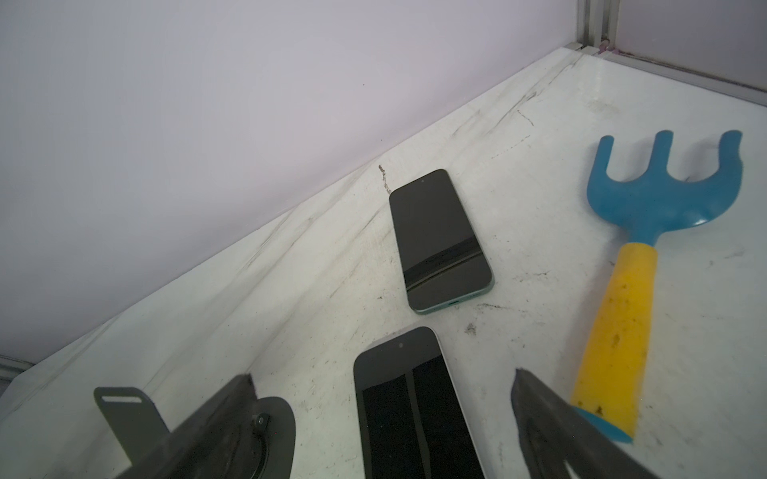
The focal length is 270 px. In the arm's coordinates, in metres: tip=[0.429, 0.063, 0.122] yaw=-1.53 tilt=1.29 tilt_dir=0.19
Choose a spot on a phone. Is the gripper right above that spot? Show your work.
Phone: pixel (414, 430)
Spot straight below the gripper: (458, 441)
Offset right in the image ≈ -0.027 m
Offset up in the image ≈ 0.007 m
Image right, in the arm's axes = (cos(yaw), sin(yaw)) = (cos(-1.53), sin(-1.53)) = (0.041, -0.999)
Image up, in the arm's axes = (-sin(yaw), cos(yaw)) = (0.999, 0.041)
Move = offset right × image right + offset up × image up = -0.027 × (0.041, -0.999) + 0.007 × (0.999, 0.041) = (0.006, 0.027) m
Goal = tip + move = (0.429, 0.063) + (0.006, 0.027) = (0.435, 0.090) m
Length of the move = √(0.006² + 0.027²) = 0.028 m
Lined up (within 0.02 m)? 0.028 ≥ 0.02, so no
